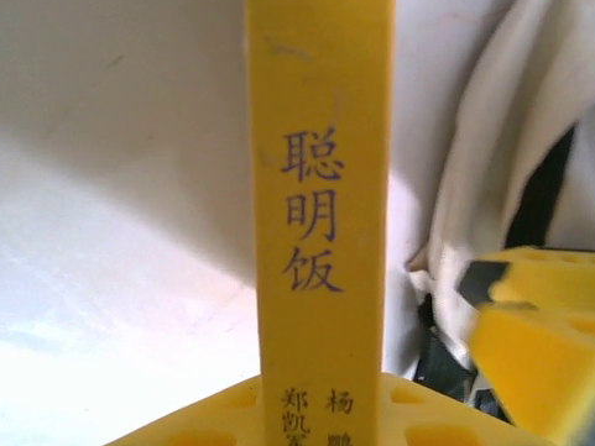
Which object has the greater depth, the spot at (448, 289) or the spot at (241, 403)?
[A] the spot at (448, 289)
[B] the spot at (241, 403)
Answer: A
Which object has the greater depth, the spot at (400, 114) or the spot at (105, 379)?
[A] the spot at (105, 379)
[B] the spot at (400, 114)
Answer: B
Which object has the greater depth, the spot at (1, 126) or the spot at (59, 323)?
[A] the spot at (1, 126)
[B] the spot at (59, 323)
Answer: B
Compute the norm of the vector from the spot at (59, 323) to the spot at (241, 403).
[A] 12.2 cm
[B] 25.1 cm
[C] 8.5 cm
[D] 17.5 cm
Answer: C
Tell me the distance between the camera and the spot at (22, 242).
[A] 35.5 cm
[B] 12.7 cm
[C] 21.3 cm
Answer: B
